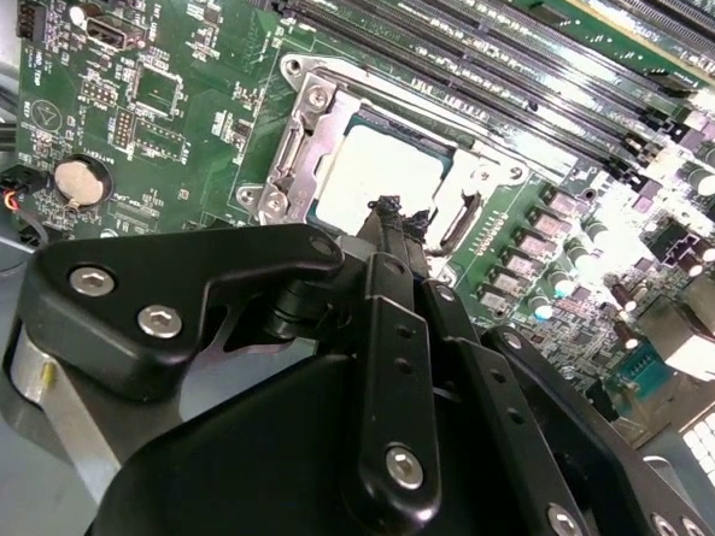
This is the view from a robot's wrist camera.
Need to know if pixel (163, 162) is further from the camera than pixel (516, 411). Yep.
distance from camera to pixel (614, 37)? Roughly is fine. 141 millimeters.
how far away is pixel (532, 151) from the camera in this shot
Roughly is fine. 183 millimeters.
which of pixel (683, 382) and pixel (288, 52) does the camera see from farther away Pixel (683, 382).
i need the depth for pixel (687, 178)
Roughly is fine. 186 millimeters.
